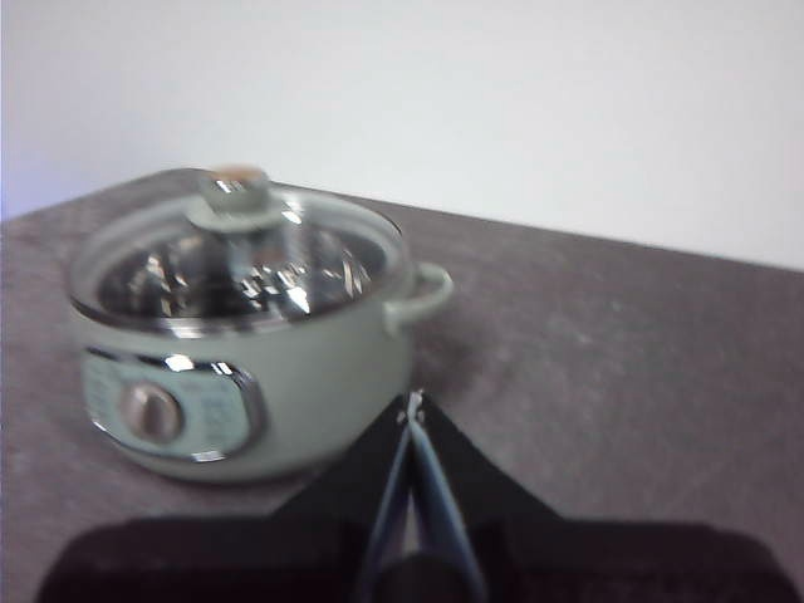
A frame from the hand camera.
Is the knob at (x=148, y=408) most distant from the left or right edge of the photo?
Answer: right
If this photo were flipped top-to-bottom, on which side would the knob appear, right or left?
Answer: left
